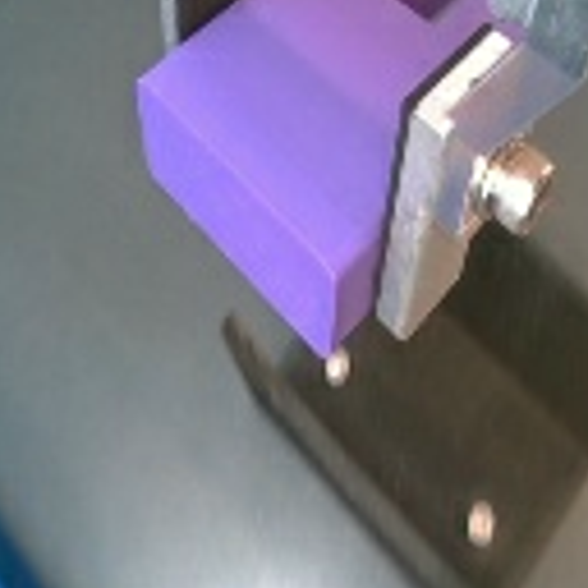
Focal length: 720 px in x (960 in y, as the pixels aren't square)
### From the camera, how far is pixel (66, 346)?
about 13.4 in

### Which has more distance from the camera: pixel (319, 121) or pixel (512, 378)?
pixel (512, 378)

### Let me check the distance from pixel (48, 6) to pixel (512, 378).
about 11.4 in

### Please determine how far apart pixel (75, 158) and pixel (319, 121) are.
about 10.2 in

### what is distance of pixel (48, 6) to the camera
about 15.8 in

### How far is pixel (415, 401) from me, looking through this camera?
about 12.0 in

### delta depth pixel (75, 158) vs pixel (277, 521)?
about 2.6 in

